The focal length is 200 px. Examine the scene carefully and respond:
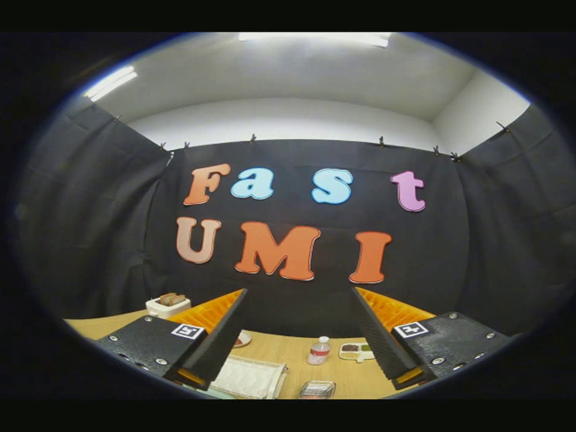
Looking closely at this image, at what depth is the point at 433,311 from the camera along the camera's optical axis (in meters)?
0.68

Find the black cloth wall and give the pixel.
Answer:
(87, 210)

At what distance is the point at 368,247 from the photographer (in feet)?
2.72

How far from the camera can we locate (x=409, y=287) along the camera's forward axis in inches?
29.11

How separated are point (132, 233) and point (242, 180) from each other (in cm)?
80.4

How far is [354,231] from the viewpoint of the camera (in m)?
0.86

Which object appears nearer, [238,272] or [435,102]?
[238,272]

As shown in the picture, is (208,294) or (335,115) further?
(335,115)

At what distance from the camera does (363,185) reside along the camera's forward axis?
924mm

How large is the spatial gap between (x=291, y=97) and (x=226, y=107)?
0.78 meters

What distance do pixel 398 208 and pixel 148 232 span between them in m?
1.45

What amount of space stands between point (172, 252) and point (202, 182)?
0.51 meters

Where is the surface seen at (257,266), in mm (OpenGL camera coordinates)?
(-146, -270, -880)

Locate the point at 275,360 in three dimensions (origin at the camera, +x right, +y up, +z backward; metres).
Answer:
(-0.055, -0.626, -0.551)

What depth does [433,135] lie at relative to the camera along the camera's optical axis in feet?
5.98

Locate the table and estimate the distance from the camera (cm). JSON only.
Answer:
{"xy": [278, 354], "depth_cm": 59.5}

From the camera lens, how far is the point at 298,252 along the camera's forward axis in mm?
869

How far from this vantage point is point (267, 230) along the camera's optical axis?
920 millimetres

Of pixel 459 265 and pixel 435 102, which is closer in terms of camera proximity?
pixel 459 265
